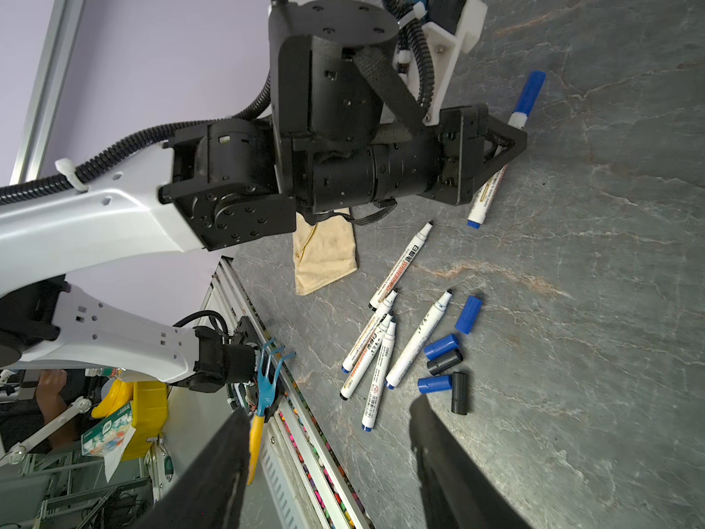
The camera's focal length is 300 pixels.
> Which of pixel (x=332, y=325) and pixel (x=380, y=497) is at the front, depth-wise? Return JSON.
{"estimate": "pixel (x=380, y=497)"}
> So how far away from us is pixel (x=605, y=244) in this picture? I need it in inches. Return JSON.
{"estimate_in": 9.7}
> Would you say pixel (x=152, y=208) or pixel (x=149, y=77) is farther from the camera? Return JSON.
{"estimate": "pixel (x=149, y=77)"}
